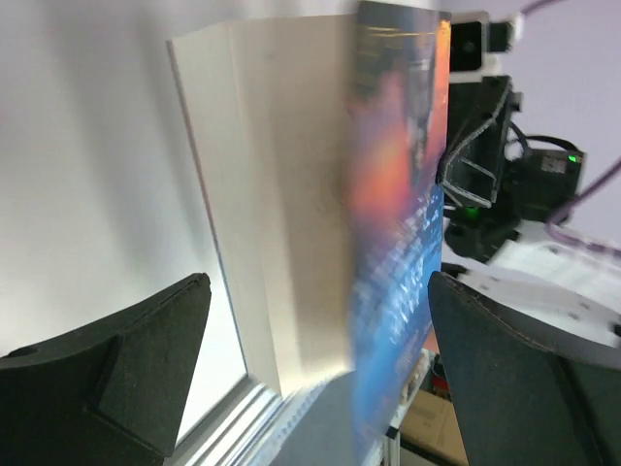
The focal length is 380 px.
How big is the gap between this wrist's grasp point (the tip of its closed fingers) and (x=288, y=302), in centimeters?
4.2

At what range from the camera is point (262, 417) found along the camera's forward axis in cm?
45.6

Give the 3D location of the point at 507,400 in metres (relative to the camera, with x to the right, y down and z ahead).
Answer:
(0.044, 0.038, 0.085)

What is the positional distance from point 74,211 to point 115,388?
0.191 metres

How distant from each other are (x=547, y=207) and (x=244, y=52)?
0.331 m

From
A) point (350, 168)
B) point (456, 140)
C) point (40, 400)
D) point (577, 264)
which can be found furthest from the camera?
point (577, 264)

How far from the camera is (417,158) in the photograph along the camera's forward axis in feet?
0.715

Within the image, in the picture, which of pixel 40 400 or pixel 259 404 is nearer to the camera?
pixel 40 400

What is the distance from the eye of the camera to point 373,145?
0.586 ft

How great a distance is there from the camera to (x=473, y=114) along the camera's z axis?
0.928ft

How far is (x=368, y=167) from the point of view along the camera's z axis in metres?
0.178

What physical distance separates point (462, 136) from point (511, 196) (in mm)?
136

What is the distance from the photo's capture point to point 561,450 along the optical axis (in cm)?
6.9

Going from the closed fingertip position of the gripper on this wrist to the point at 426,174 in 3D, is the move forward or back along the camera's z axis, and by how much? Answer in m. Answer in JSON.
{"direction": "forward", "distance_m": 0.086}

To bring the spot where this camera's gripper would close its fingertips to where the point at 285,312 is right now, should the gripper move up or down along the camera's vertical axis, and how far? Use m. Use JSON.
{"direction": "down", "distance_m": 0.019}

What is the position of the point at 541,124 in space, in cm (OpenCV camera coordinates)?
(41.8, -20.1, 69.3)

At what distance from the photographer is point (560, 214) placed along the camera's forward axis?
35.3 cm

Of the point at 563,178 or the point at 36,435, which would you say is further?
the point at 563,178

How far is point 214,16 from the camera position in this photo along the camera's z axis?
0.284m

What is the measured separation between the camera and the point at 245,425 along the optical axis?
0.430 metres

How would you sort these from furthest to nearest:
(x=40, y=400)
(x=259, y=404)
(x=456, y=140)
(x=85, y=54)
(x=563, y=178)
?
(x=259, y=404)
(x=563, y=178)
(x=456, y=140)
(x=85, y=54)
(x=40, y=400)

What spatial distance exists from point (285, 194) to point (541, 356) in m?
0.116

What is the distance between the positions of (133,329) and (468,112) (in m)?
0.278

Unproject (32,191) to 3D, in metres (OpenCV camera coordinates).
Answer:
(-0.160, -0.024, 0.212)

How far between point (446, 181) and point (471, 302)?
0.167 m

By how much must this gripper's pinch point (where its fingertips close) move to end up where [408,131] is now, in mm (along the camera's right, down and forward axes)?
(50, -74, 56)

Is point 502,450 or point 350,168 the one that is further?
point 350,168
